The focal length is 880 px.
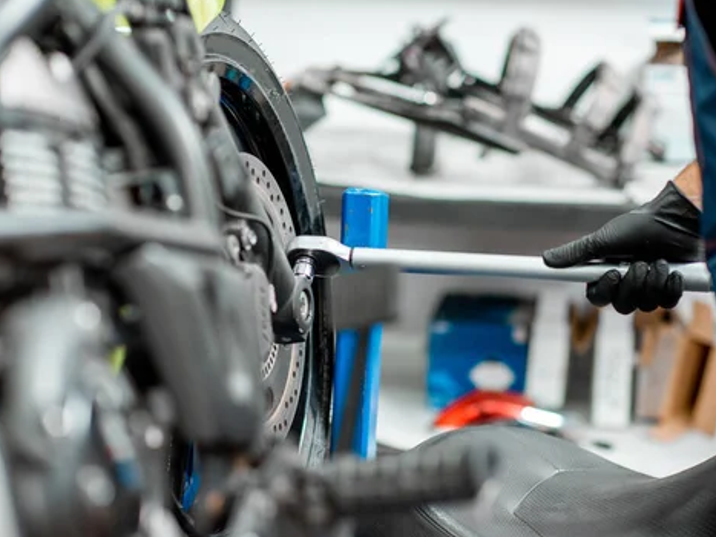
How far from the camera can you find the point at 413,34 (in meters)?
2.06

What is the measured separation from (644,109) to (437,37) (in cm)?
49

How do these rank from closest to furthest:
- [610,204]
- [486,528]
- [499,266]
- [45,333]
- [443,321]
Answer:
[45,333] → [486,528] → [499,266] → [610,204] → [443,321]

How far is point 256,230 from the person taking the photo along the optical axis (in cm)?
70

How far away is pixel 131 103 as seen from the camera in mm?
516

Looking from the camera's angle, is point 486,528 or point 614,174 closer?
point 486,528

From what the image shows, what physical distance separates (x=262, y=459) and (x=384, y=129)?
6.59 feet

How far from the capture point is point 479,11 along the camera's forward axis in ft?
7.71

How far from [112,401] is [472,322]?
170 centimetres

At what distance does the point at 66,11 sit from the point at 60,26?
21 millimetres

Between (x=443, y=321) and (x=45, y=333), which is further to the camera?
(x=443, y=321)

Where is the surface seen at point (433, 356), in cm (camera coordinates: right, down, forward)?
(17, 21, 206)

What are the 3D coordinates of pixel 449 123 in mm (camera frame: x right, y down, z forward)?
(200, -316, 1927)

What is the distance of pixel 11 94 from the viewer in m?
0.45

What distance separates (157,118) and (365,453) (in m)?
0.74

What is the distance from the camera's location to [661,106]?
2.08 meters

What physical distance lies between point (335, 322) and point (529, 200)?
0.74 m

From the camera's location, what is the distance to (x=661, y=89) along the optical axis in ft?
6.88

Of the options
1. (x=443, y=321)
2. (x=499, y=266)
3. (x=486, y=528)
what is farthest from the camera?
(x=443, y=321)

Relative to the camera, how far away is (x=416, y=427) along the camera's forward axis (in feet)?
6.43

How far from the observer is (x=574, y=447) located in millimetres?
1076

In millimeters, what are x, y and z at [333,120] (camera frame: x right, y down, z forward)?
(-69, -414, 2465)
